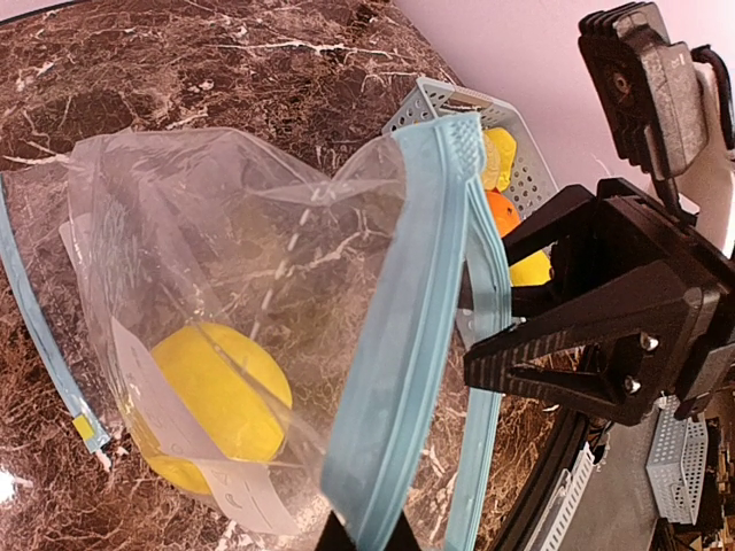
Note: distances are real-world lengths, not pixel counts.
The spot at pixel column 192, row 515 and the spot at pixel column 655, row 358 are 26.5 cm apart.
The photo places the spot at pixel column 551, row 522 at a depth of 37.9 cm.
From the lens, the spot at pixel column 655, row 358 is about 10.6 cm away.
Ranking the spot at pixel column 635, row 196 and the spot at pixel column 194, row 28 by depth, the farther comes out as the spot at pixel column 194, row 28.
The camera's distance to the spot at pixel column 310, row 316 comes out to 25.7 cm.
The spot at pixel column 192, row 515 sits 20.8 cm from the camera.
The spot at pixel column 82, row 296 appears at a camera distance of 21.1 cm.
